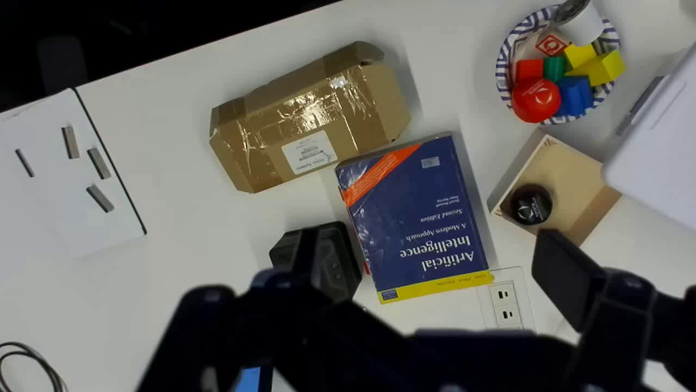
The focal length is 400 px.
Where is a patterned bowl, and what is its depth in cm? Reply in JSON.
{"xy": [505, 71], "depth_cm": 53.6}
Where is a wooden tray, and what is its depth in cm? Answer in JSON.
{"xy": [570, 184], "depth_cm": 58.9}
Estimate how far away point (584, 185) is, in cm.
58.5
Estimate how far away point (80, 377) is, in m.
0.913
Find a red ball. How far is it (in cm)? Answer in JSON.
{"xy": [536, 100], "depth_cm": 50.1}
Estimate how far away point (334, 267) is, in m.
0.633
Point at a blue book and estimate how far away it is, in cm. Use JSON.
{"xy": [414, 212], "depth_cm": 60.9}
